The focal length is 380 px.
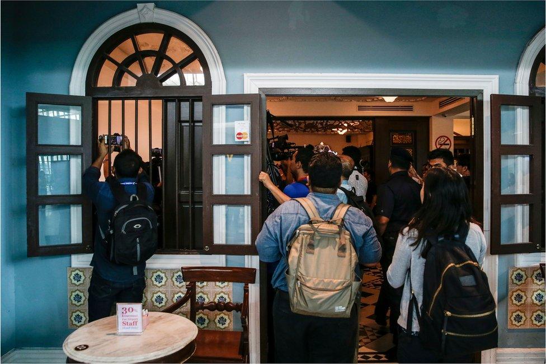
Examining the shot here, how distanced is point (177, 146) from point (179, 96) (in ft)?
1.51

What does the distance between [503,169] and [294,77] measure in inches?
74.1

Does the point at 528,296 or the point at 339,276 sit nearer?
the point at 339,276

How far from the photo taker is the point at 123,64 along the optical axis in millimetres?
3139

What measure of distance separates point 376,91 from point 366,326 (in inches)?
94.0

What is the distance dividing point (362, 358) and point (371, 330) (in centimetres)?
62

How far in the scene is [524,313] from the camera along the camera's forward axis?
10.3ft

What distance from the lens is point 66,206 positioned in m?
3.09

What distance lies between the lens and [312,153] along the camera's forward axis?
3174mm

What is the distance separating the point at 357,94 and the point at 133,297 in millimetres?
2282

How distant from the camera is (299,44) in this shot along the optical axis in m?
3.05

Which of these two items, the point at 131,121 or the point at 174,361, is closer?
the point at 174,361

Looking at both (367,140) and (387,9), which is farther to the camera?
(367,140)

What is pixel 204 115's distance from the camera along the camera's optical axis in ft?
9.68

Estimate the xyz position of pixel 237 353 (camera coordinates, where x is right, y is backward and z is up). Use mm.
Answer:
(-227, -2410, -1096)

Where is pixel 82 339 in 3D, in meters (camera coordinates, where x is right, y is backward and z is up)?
(-0.99, -1.95, -0.81)

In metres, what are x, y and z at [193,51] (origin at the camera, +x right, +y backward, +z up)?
(-0.66, -3.10, 1.08)

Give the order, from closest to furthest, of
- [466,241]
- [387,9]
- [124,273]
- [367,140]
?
[466,241] < [124,273] < [387,9] < [367,140]

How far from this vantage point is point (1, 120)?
117 inches

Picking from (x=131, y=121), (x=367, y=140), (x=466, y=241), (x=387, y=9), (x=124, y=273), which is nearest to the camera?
(x=466, y=241)

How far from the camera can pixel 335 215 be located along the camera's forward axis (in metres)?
2.00

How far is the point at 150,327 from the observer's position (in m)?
2.09

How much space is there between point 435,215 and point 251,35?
6.86 ft
